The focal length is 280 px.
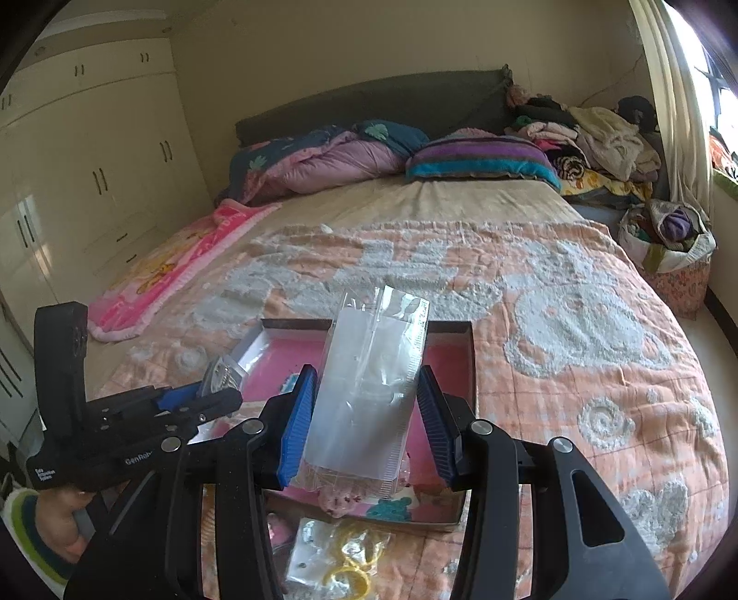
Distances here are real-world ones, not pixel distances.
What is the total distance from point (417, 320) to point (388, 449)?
0.184 ft

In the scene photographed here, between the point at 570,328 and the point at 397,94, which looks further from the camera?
the point at 397,94

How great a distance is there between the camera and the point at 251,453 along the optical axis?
63 mm

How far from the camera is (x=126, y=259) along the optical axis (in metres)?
1.683

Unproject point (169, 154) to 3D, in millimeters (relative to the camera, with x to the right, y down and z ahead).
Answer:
(-1881, -1412, 1935)

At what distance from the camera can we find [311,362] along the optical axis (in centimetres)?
36.1

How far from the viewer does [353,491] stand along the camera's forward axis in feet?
0.320

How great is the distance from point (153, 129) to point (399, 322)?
2.998 m

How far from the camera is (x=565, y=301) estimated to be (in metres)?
0.350

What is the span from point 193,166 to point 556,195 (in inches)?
118.79

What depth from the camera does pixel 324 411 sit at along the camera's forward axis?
0.103m

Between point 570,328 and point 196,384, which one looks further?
point 570,328

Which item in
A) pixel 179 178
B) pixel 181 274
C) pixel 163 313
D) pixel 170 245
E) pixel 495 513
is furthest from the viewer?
pixel 179 178

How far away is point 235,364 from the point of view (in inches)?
8.26

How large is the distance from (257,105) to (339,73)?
2.539ft

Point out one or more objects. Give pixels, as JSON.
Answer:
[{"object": "flat clear plastic pouch", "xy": [373, 378]}]

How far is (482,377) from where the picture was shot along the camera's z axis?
0.288 m

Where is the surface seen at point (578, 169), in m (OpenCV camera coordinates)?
(1.062, -0.668, 1.011)
